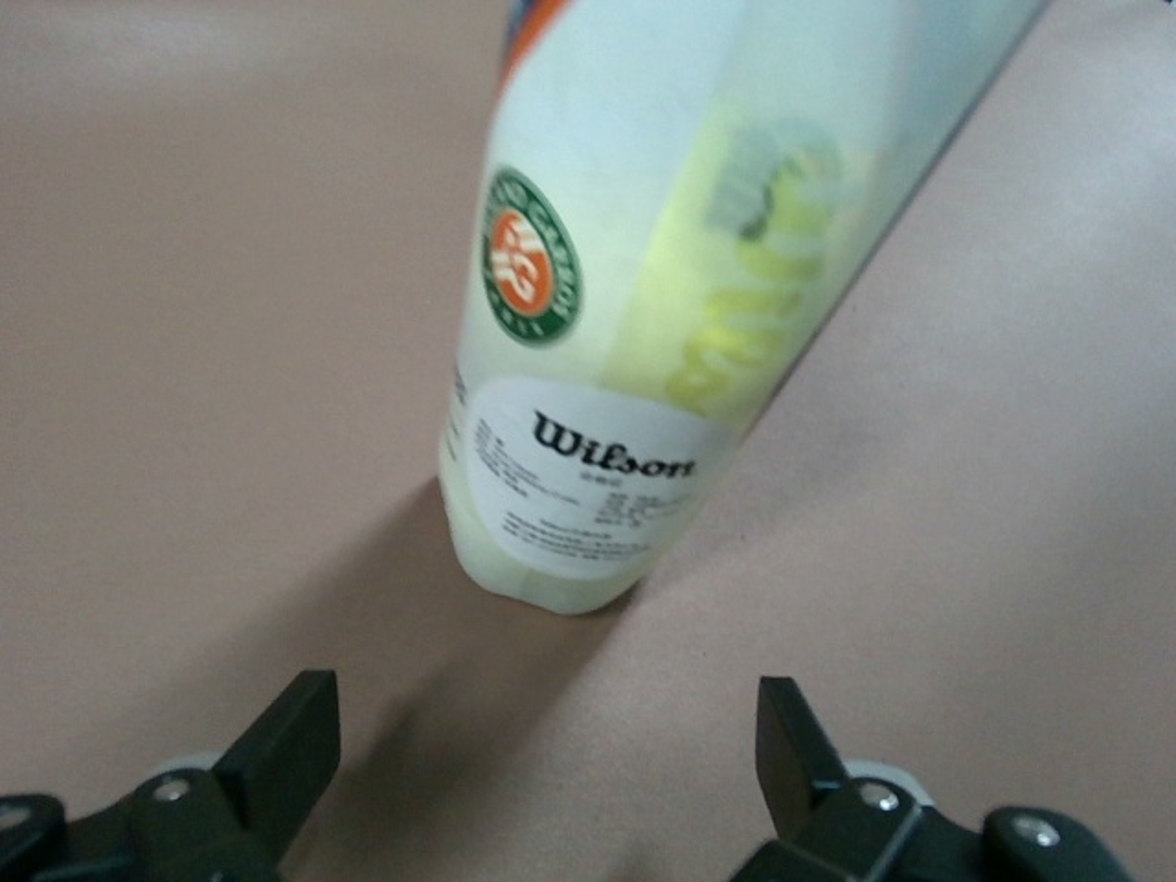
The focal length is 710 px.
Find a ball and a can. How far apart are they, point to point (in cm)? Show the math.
Ball: at (752, 276), depth: about 10.8 cm
Can: at (588, 368), depth: about 12.5 cm
Difference in the image plane: about 2.8 cm
Depth difference = 12.5 - 10.8 = 1.7 cm
Straight-line distance = sqrt(difference in the image plane^2 + depth difference^2) = sqrt(2.8^2 + 1.7^2) = 3.3 cm
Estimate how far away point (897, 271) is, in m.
0.373
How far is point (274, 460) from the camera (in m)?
0.216
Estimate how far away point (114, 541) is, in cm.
19.0
